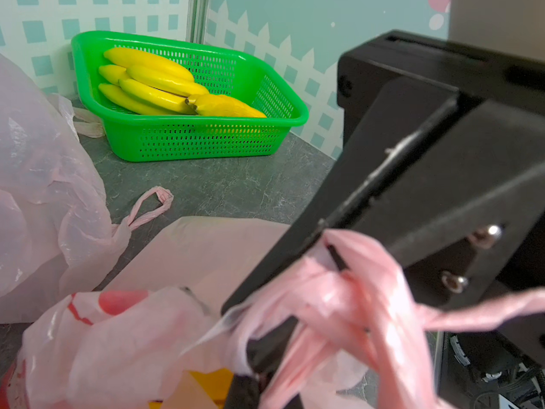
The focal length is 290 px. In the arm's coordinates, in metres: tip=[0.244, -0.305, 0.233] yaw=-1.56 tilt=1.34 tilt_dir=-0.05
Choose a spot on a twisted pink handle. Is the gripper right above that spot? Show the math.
Twisted pink handle: at (350, 305)
Going straight down, the gripper lands at: (262, 379)
Error right in the image ≈ 0.006 m
Error up in the image ≈ -0.005 m (measured in the arm's xy plane; from this camera angle, the point appears above the landing spot)
Image right, in the arm's axes = (cos(yaw), sin(yaw)) = (cos(-1.56), sin(-1.56)) = (0.011, -1.000)
Image up, in the arm's axes = (-sin(yaw), cos(yaw)) = (1.000, 0.011)
Move = error right × image right + error up × image up = 0.006 × (0.011, -1.000) + (-0.005) × (1.000, 0.011) = (-0.005, -0.006) m
Goal = tip + move = (0.244, -0.305) + (-0.005, -0.006) = (0.239, -0.311) m
Length of the move = √((-0.005)² + (-0.006)²) = 0.008 m
Lined up (within 0.02 m)? 0.008 < 0.02, so yes
